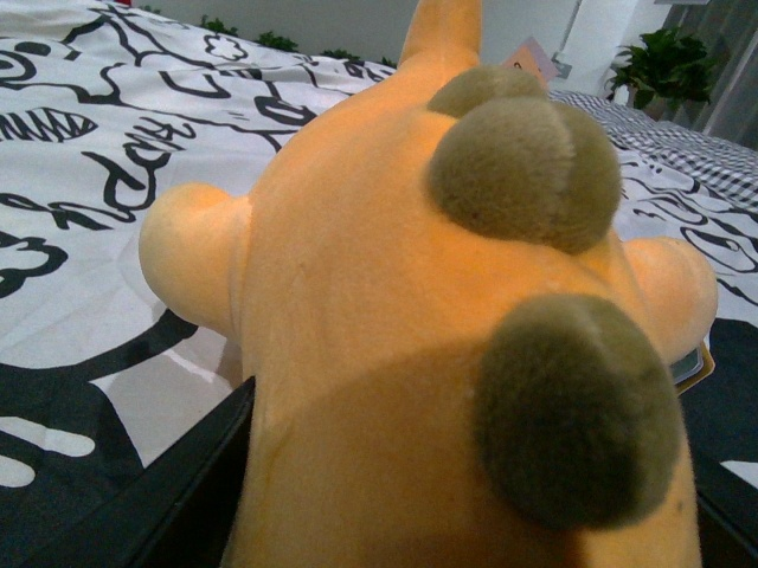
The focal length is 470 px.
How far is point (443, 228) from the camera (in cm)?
6.7
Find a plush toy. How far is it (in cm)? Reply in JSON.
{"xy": [403, 356], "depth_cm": 6.3}
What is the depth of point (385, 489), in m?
0.061
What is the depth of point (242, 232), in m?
0.122
